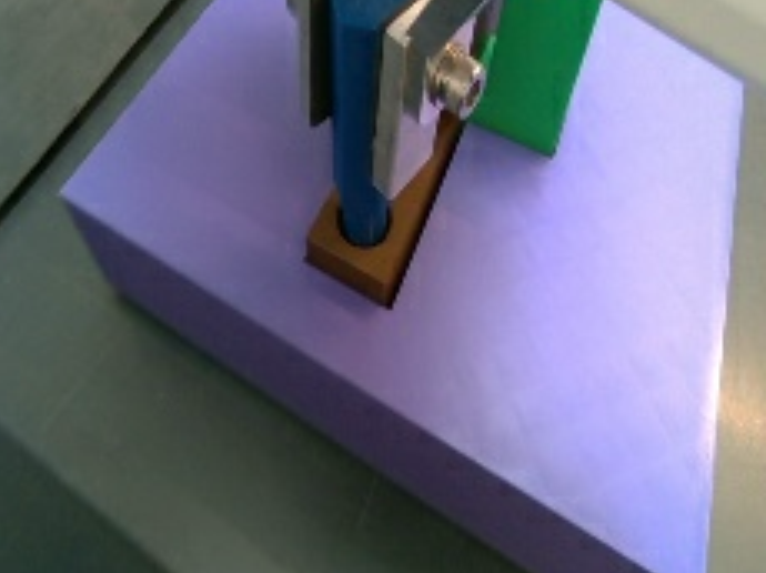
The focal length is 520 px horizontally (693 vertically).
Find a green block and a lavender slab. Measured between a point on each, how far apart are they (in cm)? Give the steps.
Green block: at (537, 54), depth ~ 17.8 cm
Lavender slab: at (541, 374), depth ~ 16.1 cm
Difference across the image ~ 7.9 cm
Depth difference = 17.8 - 16.1 = 1.7 cm
Distance = sqrt(difference across the image**2 + depth difference**2) = sqrt(7.9**2 + 1.7**2) = 8.1 cm
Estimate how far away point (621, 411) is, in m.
0.15
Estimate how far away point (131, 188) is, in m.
0.20
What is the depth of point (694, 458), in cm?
14.8
